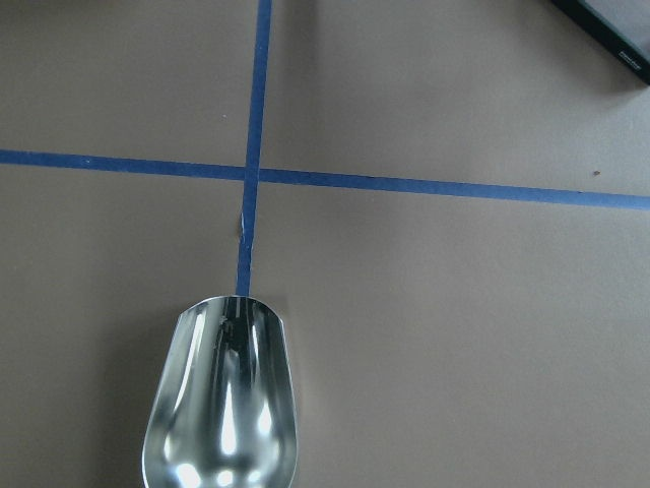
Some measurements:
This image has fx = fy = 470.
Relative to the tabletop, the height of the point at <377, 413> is 0.0 centimeters.
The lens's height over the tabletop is 34.7 centimeters.
